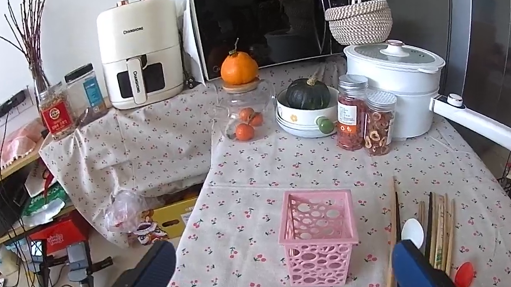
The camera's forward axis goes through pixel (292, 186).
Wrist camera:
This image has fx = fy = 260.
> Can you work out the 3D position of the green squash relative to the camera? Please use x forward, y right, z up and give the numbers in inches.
(21.0, 2.0, 6.3)
